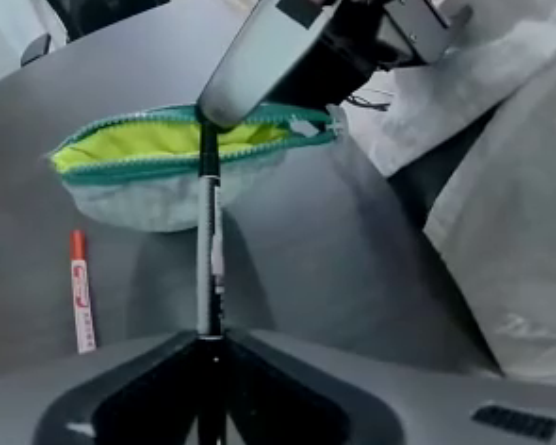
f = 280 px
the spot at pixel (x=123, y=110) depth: 36.3 cm
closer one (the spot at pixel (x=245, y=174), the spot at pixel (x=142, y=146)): The spot at pixel (x=142, y=146)
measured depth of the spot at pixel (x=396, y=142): 30.5 cm
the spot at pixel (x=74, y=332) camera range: 23.4 cm
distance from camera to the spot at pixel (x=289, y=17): 11.2 cm
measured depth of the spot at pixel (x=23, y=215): 28.2 cm
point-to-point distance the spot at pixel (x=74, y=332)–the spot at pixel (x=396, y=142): 39.4 cm
